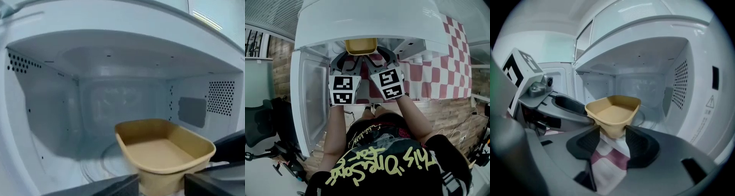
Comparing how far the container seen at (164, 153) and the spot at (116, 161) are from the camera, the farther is the spot at (116, 161).
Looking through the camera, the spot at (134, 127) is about 18 cm away.
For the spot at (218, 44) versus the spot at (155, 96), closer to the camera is the spot at (218, 44).
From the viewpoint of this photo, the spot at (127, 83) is 36 cm away.
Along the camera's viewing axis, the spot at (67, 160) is 19 cm out.
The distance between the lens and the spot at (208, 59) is 10 cm.
